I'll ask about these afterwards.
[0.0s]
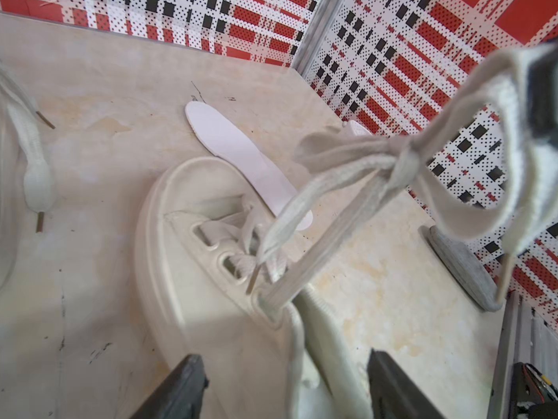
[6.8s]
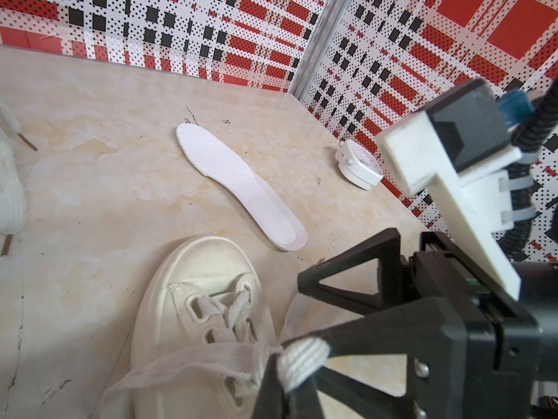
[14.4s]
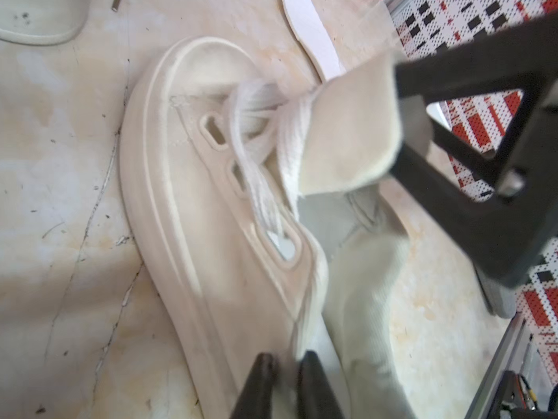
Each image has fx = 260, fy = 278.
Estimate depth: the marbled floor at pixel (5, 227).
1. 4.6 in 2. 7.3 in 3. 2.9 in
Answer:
1.
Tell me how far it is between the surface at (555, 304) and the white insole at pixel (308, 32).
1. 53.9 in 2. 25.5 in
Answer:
2.
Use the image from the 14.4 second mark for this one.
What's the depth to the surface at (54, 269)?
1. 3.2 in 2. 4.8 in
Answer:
2.
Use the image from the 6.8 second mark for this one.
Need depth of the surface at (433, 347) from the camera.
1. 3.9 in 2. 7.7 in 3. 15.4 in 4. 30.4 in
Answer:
1.
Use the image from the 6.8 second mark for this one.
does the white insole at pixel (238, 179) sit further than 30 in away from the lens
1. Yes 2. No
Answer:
2.
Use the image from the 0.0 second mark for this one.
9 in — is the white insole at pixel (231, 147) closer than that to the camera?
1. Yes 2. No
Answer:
2.
